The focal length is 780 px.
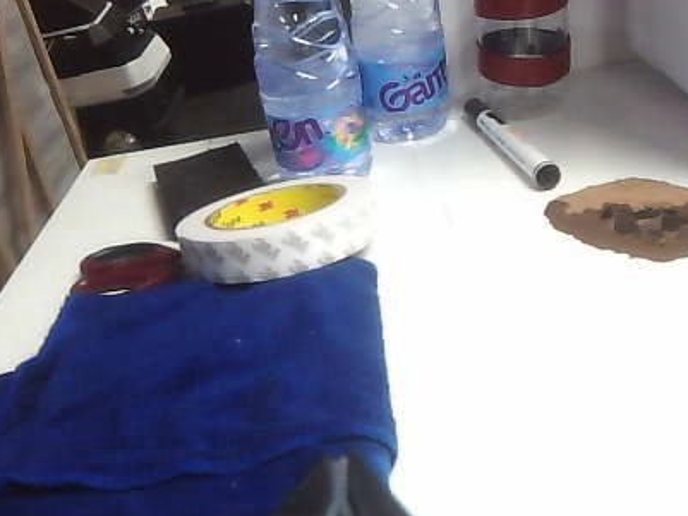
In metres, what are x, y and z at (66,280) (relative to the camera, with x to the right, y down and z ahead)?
(-0.182, 0.015, 0.509)

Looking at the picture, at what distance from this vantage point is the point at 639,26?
615 millimetres

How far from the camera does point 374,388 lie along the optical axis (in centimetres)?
34.0

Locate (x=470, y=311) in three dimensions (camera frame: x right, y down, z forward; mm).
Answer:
(65, 27, 396)

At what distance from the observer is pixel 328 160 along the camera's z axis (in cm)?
52.7

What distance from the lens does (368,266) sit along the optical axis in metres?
0.420

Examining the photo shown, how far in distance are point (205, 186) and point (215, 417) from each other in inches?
10.15

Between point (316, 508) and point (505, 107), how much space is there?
0.559m

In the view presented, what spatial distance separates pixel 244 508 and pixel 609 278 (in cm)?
21.7

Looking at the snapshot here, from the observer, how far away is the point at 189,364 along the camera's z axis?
1.232ft

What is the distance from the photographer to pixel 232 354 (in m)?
0.375

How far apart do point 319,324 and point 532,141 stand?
0.254 m

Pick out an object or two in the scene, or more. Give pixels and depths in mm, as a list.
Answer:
- tape roll [277, 225]: 421 mm

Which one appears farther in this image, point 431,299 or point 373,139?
point 373,139

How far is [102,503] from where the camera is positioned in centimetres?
32.0

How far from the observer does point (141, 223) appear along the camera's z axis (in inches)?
22.01

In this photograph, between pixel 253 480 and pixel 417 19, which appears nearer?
pixel 253 480
